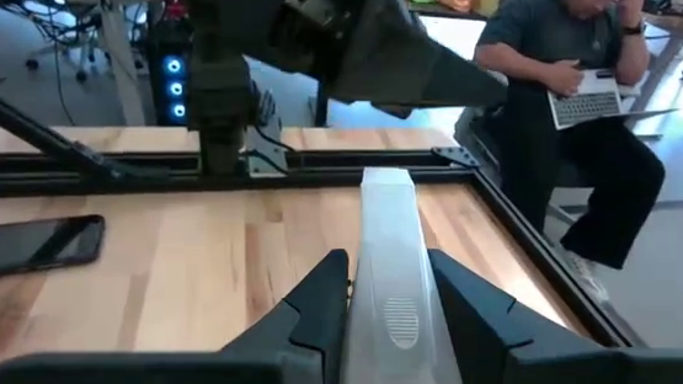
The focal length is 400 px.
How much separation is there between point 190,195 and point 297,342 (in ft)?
1.487

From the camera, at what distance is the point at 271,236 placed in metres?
0.437

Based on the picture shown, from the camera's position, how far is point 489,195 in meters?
0.518

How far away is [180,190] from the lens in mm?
482

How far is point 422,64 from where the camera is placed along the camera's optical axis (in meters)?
0.200

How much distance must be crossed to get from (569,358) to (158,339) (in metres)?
0.348

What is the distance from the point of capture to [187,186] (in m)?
0.481

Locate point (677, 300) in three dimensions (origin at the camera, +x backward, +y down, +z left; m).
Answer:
(-1.510, 0.431, -1.329)

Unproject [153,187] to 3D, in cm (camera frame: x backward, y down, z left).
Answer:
(-47.1, -0.5, 21.7)

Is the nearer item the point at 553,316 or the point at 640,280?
the point at 553,316

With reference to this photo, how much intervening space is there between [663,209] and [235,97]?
2.376m

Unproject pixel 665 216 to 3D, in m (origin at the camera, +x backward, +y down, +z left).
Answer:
(-1.958, 0.122, -1.647)

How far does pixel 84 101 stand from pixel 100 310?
7.423 ft

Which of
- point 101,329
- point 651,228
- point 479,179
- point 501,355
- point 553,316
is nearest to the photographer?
point 501,355

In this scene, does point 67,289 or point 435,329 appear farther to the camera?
point 67,289

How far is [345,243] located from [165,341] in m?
0.196

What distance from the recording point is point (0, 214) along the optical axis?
1.386 feet

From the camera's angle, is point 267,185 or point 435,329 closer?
point 435,329

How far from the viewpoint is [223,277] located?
0.385m

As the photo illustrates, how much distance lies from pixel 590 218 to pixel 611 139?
0.285 m

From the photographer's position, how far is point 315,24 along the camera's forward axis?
0.190m

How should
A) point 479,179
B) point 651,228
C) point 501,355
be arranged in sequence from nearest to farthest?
point 501,355 < point 479,179 < point 651,228

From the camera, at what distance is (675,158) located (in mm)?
2451
